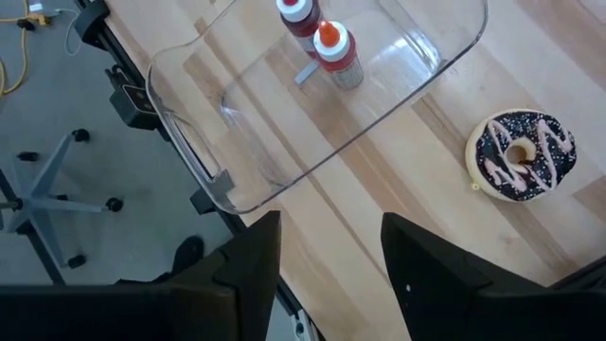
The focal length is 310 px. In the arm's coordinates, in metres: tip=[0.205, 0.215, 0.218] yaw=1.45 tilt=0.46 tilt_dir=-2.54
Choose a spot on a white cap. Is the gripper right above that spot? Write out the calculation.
White cap: pixel (294, 15)
Spot straight below the gripper: (380, 185)
Error right in the image ≈ -0.064 m
Error up in the image ≈ 0.144 m
Image right, in the arm's axes = (cos(yaw), sin(yaw)) = (cos(1.45), sin(1.45)) = (0.121, 0.993)
Image up, in the arm's axes = (-sin(yaw), cos(yaw)) = (-0.993, 0.121)
Move = error right × image right + error up × image up = -0.064 × (0.121, 0.993) + 0.144 × (-0.993, 0.121) = (-0.151, -0.046) m
Target = tip + move = (0.205, 0.215) + (-0.151, -0.046) = (0.054, 0.169) m
Distance to move = √((-0.151)² + (-0.046)²) = 0.158 m
Lined up (within 0.02 m)? 0.158 ≥ 0.02, so no
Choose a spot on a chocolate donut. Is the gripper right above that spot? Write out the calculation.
Chocolate donut: pixel (523, 128)
Spot straight below the gripper: (380, 185)
Error right in the image ≈ 0.122 m
Error up in the image ≈ 0.055 m
Image right, in the arm's axes = (cos(yaw), sin(yaw)) = (cos(1.45), sin(1.45)) = (0.121, 0.993)
Image up, in the arm's axes = (-sin(yaw), cos(yaw)) = (-0.993, 0.121)
Move = error right × image right + error up × image up = 0.122 × (0.121, 0.993) + 0.055 × (-0.993, 0.121) = (-0.040, 0.128) m
Target = tip + move = (0.205, 0.215) + (-0.040, 0.128) = (0.165, 0.343) m
Distance to move = √((-0.040)² + 0.128²) = 0.134 m
Lined up (within 0.02 m)? 0.134 ≥ 0.02, so no
